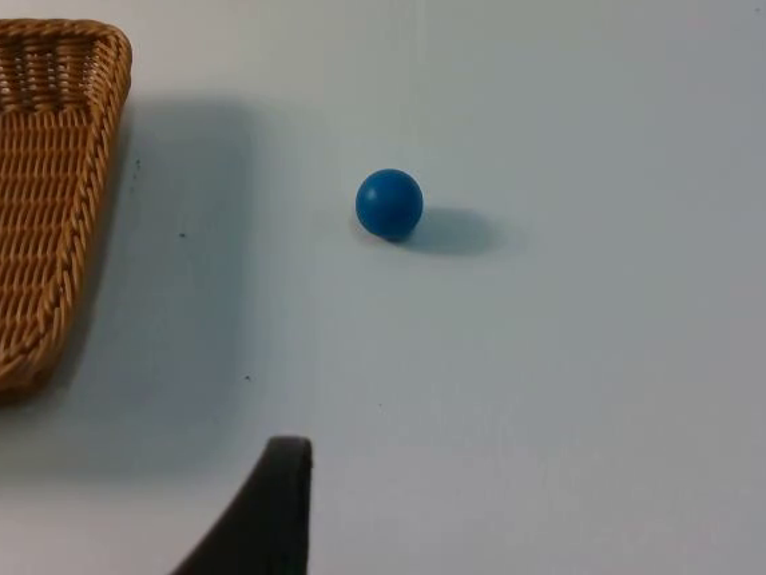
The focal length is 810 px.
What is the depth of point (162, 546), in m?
0.390
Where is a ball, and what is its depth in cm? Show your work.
Position in the image: (388, 205)
Edges: (357, 189), (420, 218)
Apparent size = sqrt((420 - 357)^2 + (218 - 189)^2) = 69 px
Real size: about 4.3 cm
Distance = focal length * real size / apparent size = 810 * 4.3 / 69 = 50.5 cm
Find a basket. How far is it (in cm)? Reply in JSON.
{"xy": [92, 201], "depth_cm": 48.1}
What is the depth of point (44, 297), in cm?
42.9
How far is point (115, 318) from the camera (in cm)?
47.8
